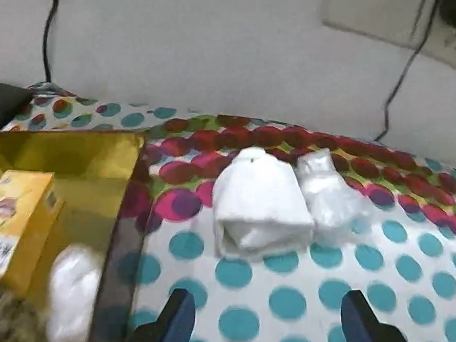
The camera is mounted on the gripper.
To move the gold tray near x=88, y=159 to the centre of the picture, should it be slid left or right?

right

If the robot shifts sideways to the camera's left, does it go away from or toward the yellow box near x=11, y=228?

toward

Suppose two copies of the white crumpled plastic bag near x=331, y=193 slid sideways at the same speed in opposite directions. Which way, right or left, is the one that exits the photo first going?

right

